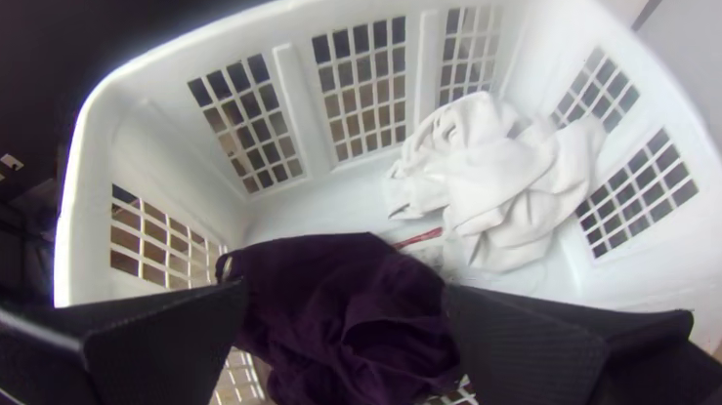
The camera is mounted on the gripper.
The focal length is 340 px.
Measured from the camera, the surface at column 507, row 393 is 7 centimetres away.
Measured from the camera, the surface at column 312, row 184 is 46 centimetres away.
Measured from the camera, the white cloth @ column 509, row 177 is 34 centimetres away.
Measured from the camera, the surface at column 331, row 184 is 47 centimetres away.
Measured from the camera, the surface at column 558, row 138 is 34 centimetres away.
